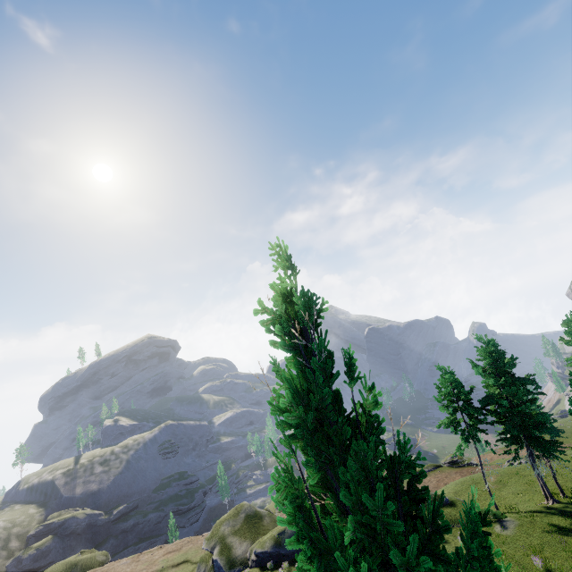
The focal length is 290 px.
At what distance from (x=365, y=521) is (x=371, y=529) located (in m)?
0.18

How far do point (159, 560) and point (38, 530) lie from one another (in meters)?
52.0

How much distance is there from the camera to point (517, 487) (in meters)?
27.9

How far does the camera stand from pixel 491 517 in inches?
893

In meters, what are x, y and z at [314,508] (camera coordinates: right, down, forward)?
(0.22, 1.76, 2.26)

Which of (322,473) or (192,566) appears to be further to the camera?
(192,566)

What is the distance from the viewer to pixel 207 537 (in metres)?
34.6

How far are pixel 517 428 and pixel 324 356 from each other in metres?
29.5

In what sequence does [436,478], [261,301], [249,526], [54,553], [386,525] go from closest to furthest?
[386,525] < [261,301] < [249,526] < [436,478] < [54,553]

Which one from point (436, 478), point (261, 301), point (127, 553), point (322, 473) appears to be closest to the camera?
point (322, 473)

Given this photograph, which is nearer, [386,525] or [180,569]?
[386,525]

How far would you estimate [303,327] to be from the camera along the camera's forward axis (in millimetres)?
2867

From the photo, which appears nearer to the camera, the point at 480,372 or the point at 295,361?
the point at 295,361

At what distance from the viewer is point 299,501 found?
86.0 inches

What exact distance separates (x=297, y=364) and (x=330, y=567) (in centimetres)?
141

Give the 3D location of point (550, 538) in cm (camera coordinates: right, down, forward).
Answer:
(1794, 1709, 1936)

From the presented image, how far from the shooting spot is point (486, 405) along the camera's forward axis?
25.7 m

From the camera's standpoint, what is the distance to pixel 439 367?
2769 cm

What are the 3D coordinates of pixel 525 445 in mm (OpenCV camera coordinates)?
(20242, 13457, 24125)

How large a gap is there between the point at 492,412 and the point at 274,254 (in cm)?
3055

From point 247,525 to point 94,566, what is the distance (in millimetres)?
35067

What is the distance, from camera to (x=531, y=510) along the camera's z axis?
22797 millimetres

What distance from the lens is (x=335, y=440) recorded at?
7.99ft
